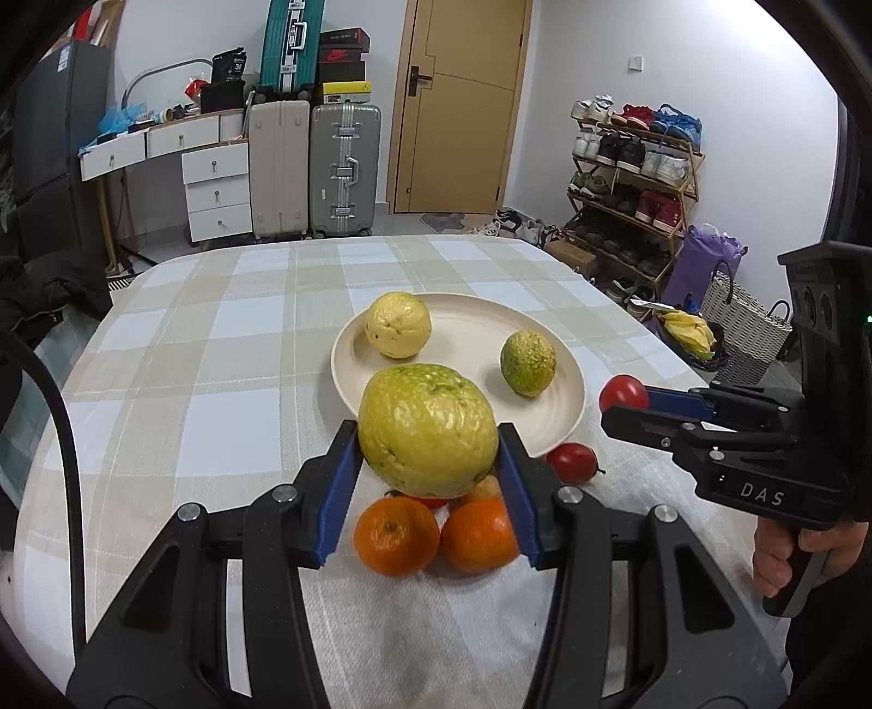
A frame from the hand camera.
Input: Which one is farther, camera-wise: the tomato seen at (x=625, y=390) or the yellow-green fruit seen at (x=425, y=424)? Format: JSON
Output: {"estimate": "tomato"}
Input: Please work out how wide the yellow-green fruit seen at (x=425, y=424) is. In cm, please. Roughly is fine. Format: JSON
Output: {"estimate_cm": 5}
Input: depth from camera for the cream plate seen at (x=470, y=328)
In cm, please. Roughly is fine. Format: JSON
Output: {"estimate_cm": 32}
